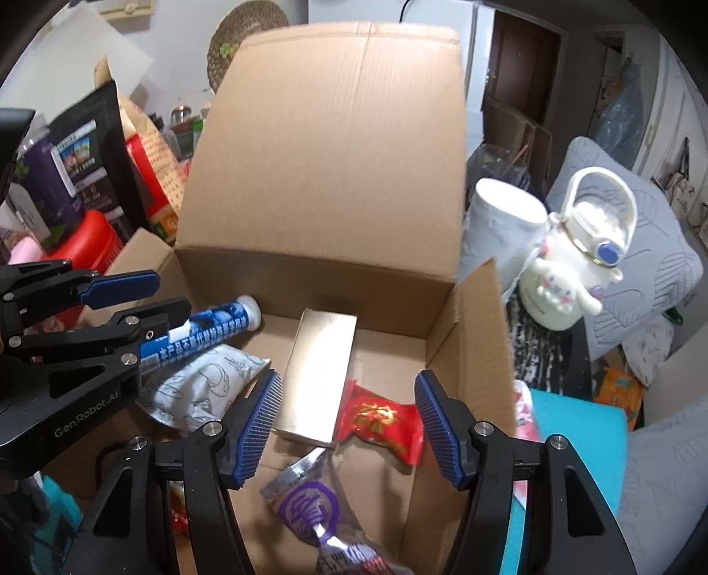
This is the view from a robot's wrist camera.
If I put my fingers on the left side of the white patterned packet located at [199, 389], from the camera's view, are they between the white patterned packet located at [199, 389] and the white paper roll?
no
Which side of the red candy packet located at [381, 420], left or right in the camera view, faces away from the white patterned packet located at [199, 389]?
right
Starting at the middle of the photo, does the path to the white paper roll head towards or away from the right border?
towards
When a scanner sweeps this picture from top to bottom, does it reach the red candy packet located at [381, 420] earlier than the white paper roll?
no
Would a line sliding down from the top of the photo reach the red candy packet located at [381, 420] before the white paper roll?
no
